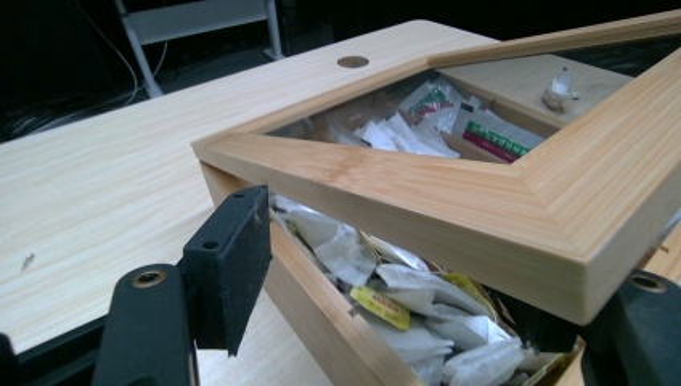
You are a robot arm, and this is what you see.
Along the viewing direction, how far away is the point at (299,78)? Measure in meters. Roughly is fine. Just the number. 0.50
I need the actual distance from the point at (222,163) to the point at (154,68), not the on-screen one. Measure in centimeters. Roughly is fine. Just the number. 200
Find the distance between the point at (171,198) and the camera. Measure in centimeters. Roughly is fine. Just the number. 31
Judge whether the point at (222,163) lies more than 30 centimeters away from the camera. no
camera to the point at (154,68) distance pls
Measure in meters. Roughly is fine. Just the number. 1.86
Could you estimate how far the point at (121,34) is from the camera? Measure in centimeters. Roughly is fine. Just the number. 168
